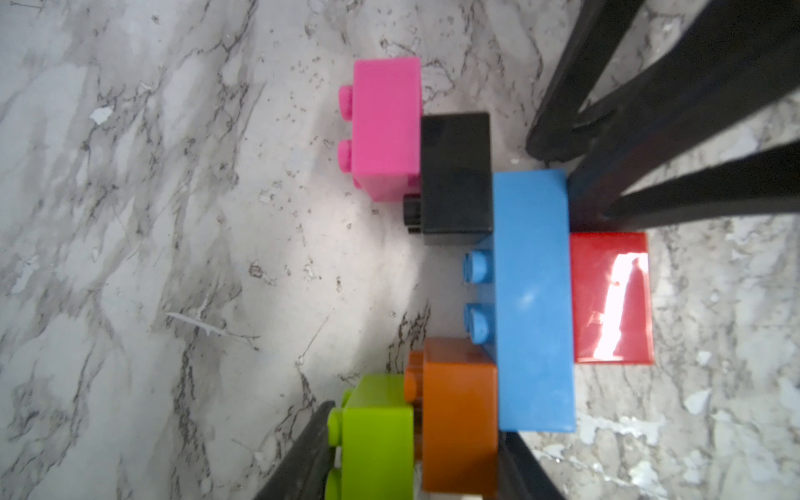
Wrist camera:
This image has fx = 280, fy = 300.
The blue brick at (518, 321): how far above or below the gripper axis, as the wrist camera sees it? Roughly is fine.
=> 4cm up in the wrist view.
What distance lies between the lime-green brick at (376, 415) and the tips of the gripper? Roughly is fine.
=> Estimated at 2cm.
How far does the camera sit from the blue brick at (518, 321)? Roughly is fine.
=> Approximately 7cm.
